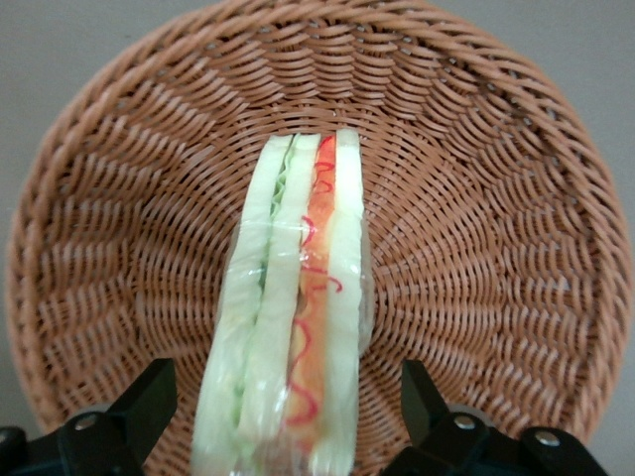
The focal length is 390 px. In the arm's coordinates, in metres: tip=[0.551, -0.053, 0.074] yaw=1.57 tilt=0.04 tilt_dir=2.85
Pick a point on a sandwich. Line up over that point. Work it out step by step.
Sandwich: pixel (299, 298)
Going straight down, the gripper lands at: (291, 366)
Gap right in the image ~ 0.005 m
Gap up in the image ~ 0.037 m
Image right, in the arm's axes = (cos(yaw), sin(yaw)) = (cos(1.57), sin(1.57)) = (0.001, 1.000)
Image up, in the arm's axes = (-sin(yaw), cos(yaw)) = (-1.000, 0.001)
Move = gap right * image right + gap up * image up = 0.005 * (0.001, 1.000) + 0.037 * (-1.000, 0.001) = (-0.037, 0.005) m
New position = tip + move = (0.551, -0.053) + (-0.037, 0.005) = (0.514, -0.048) m
Distance to move = sqrt((-0.037)**2 + 0.005**2) = 0.037 m
Lined up to begin with (within 0.02 m)? 0.037 >= 0.02, so no
